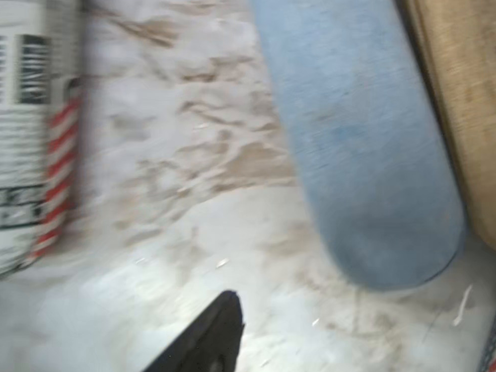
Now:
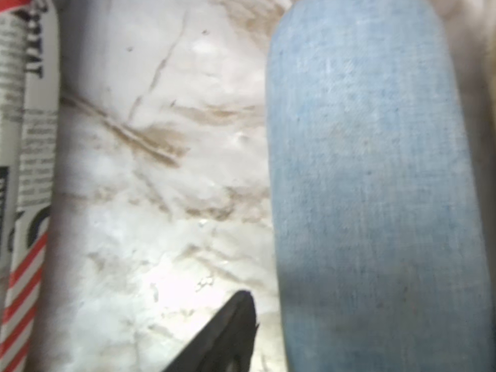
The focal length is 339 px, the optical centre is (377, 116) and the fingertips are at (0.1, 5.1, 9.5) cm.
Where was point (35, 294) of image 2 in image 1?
[71, 142]
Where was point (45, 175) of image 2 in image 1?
[73, 53]
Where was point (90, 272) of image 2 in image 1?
[111, 129]
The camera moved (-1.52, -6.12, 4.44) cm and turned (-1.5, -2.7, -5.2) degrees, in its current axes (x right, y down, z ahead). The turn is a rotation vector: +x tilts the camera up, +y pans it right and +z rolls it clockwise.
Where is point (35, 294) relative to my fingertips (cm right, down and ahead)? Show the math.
Same point in image 1: (71, 142)
Lens distortion: small
Without the rotation = (71, 142) rotated by (1.5, 2.7, 5.2) degrees = (98, 106)
Disparity in y = 106 − 294 = -188 px
Pixels from centre = 106 − 116 = -10 px
Depth = (focal length × move down − pixels from centre × move ahead) / disparity = (339 × (-6.12) − (-10) × 4.44) / (-188) = (-2074.68 − (-44.4)) / (-188) = -2030.28 / (-188) = 10.8 cm
Right of the camera ≈ -10.9 cm
Down from the camera ≈ 5.3 cm
Offset = (right, down, depth) − fingertips = (-10.9, 5.3, 10.8) − (0.1, 5.1, 9.5) = (-11.0, 0.2, 1.3) cm
Is that point where the fingertips would close? no
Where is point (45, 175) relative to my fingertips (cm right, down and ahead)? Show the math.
Same point in image 1: (73, 53)
Lens distortion: small
Without the rotation = (73, 53) rotated by (1.5, 2.7, 5.2) degrees = (106, 21)
Disparity in y = 21 − 175 = -154 px
Pixels from centre = 21 − 116 = -95 px
Depth = (focal length × move down − pixels from centre × move ahead) / disparity = (339 × (-6.12) − (-95) × 4.44) / (-154) = (-2074.68 − (-421.8)) / (-154) = -1652.88 / (-154) = 10.7 cm
Right of the camera = (x − centre x) × depth / focal length = (45 − 377) × 10.7 / 339 = -10.5 cm
Down from the camera = (y − centre y) × depth / focal length = (175 − 116) × 10.7 / 339 = 1.9 cm
Offset = (right, down, depth) − fingertips = (-10.5, 1.9, 10.7) − (0.1, 5.1, 9.5) = (-10.6, -3.2, 1.2) cm
Is that point where the fingertips would close? no
